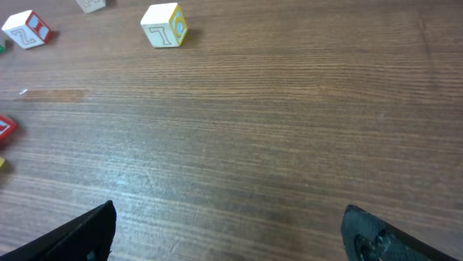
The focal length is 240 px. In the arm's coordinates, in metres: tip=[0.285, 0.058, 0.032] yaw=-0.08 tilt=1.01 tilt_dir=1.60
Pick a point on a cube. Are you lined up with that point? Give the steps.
Cube: pixel (163, 22)
Going straight down, the gripper lands at: (243, 234)
Error right in the image ≈ -0.066 m
Error up in the image ≈ 0.177 m
Image right, in the arm's axes = (cos(yaw), sin(yaw)) = (cos(-0.08), sin(-0.08)) = (0.997, -0.080)
Image up, in the arm's axes = (-sin(yaw), cos(yaw)) = (0.080, 0.997)
Move = error right · image right + error up · image up = -0.066 · (0.997, -0.080) + 0.177 · (0.080, 0.997) = (-0.052, 0.182) m
Target = tip + move = (0.285, 0.058) + (-0.052, 0.182) = (0.233, 0.240) m
Distance to move = √((-0.052)² + 0.182²) = 0.189 m
Lined up (within 0.02 m)? 0.189 ≥ 0.02, so no
